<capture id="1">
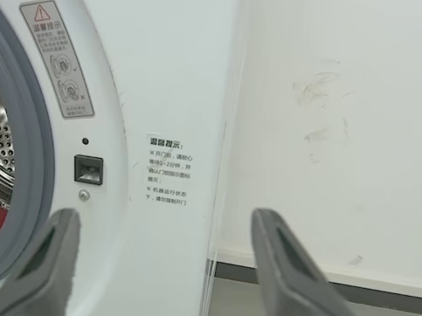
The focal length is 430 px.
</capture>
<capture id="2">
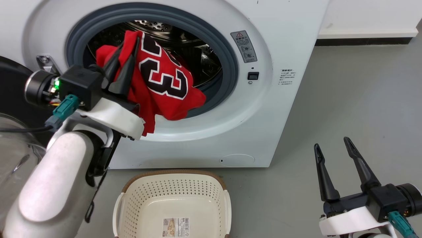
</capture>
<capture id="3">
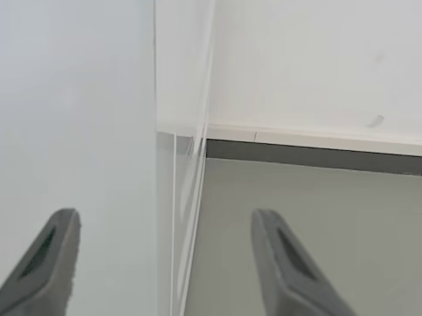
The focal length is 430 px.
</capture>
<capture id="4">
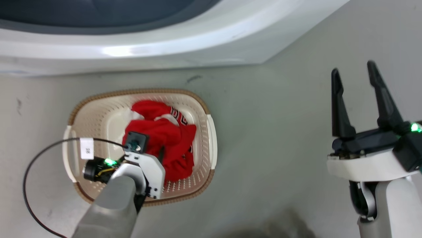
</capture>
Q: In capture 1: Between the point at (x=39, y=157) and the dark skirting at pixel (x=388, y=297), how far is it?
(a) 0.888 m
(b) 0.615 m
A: (a)
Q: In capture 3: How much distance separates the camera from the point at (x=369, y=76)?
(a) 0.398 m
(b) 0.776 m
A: (b)
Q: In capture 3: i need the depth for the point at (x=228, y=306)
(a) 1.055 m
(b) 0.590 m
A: (b)
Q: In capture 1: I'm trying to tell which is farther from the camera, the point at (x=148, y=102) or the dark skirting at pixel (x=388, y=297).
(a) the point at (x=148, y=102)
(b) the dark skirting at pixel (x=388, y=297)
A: (b)
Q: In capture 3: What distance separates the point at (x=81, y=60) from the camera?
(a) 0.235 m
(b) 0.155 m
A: (b)
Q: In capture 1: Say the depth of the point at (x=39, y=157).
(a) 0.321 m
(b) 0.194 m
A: (a)
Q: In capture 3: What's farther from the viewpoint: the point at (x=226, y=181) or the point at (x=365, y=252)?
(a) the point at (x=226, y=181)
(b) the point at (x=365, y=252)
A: (a)
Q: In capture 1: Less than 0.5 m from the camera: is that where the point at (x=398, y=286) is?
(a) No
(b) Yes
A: (a)
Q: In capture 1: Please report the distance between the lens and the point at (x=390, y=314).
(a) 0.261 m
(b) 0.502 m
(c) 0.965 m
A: (c)
